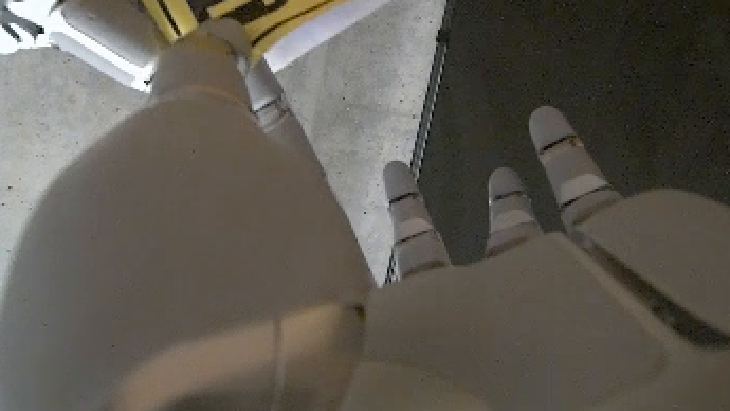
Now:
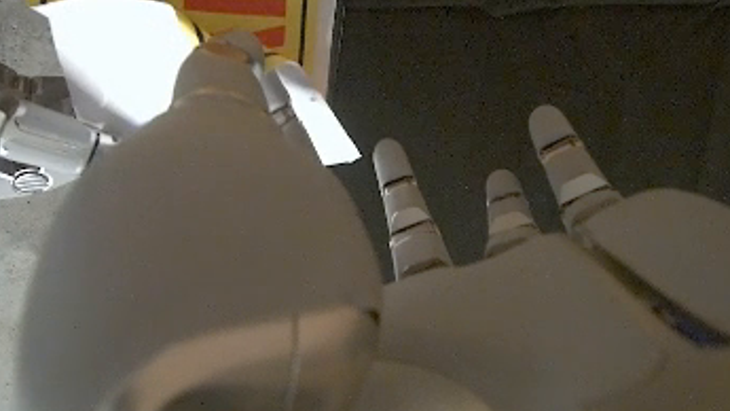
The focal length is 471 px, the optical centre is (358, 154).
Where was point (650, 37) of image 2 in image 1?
out of view
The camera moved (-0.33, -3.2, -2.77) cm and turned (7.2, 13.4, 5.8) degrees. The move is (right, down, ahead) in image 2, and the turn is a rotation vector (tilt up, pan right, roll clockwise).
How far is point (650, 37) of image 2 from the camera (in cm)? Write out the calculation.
In image 1: out of view, so can't triangulate
Depth by eye ~ 50.7 cm
